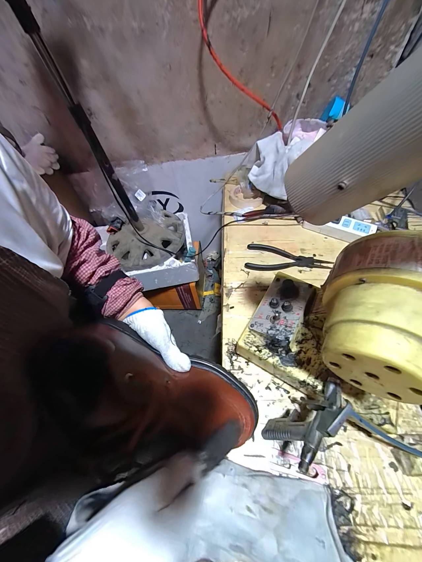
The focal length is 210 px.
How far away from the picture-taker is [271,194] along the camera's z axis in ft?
1.808

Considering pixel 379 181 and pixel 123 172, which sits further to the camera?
pixel 123 172

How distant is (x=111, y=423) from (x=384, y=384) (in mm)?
258

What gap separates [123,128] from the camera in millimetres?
650

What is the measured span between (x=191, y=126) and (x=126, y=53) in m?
0.217

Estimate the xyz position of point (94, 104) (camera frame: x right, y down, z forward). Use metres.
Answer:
(-0.332, -0.505, 0.604)

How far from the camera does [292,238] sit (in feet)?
1.711

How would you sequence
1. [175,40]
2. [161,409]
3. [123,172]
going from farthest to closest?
[123,172] > [175,40] > [161,409]

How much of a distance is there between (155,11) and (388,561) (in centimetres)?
99.6

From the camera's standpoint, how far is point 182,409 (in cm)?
22.8

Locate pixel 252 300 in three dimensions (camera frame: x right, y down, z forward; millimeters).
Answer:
(86, 40, 436)

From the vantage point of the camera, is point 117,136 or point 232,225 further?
point 117,136

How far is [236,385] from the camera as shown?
29.7 cm

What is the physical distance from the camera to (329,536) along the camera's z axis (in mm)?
238

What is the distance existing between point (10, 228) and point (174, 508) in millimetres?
300

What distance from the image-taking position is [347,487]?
0.881ft

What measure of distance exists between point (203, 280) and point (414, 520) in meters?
0.870

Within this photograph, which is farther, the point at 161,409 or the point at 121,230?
the point at 121,230

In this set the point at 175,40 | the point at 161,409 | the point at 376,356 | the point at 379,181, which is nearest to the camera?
the point at 379,181

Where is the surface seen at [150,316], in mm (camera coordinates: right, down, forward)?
(-97, 57, 339)

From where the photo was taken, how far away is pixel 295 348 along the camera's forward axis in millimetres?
318

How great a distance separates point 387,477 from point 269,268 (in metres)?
0.358

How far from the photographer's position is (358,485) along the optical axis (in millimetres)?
269
